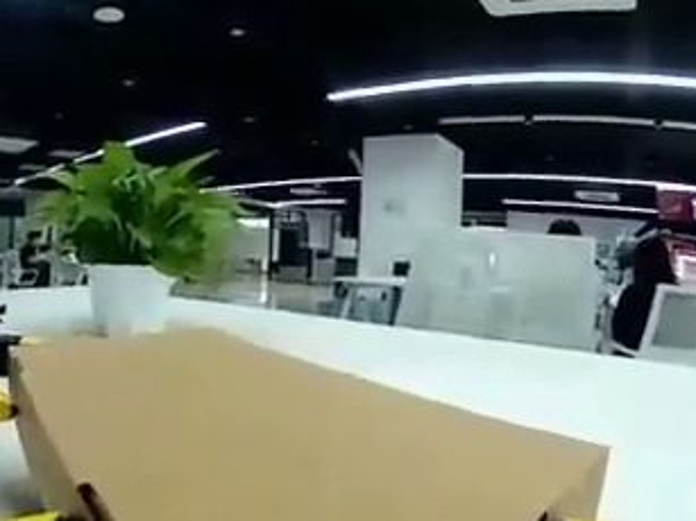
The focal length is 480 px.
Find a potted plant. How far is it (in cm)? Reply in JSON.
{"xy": [146, 225], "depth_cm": 72.9}
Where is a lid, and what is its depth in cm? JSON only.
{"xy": [295, 506], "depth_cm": 11.5}
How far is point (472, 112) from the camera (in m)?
4.46
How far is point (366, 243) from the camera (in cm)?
517.8
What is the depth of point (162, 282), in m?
0.80
